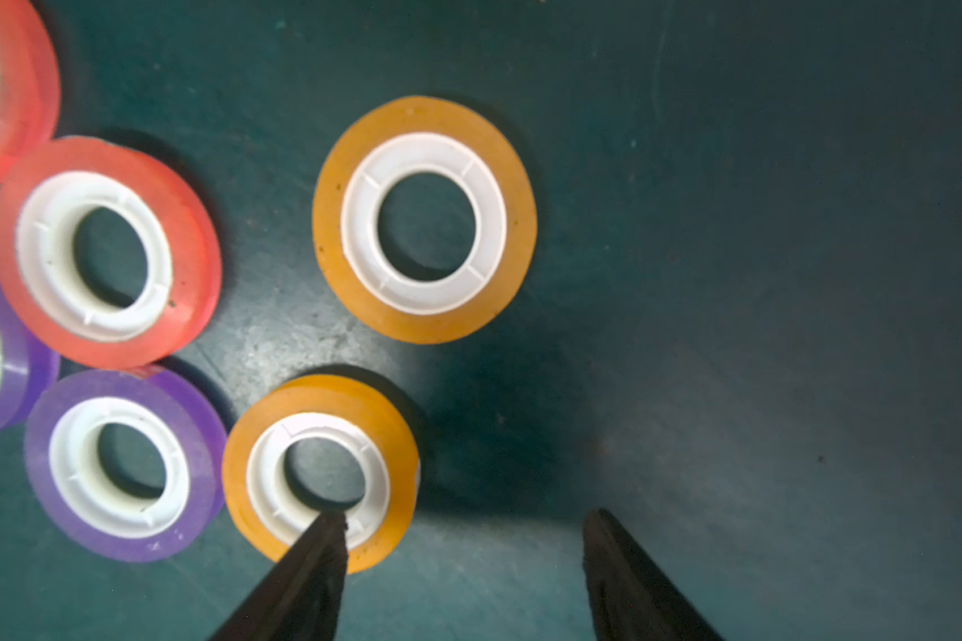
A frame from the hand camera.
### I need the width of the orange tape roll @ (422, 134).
It's about 5.5 cm across.

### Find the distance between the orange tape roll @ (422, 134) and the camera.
Maybe 9.3 cm.

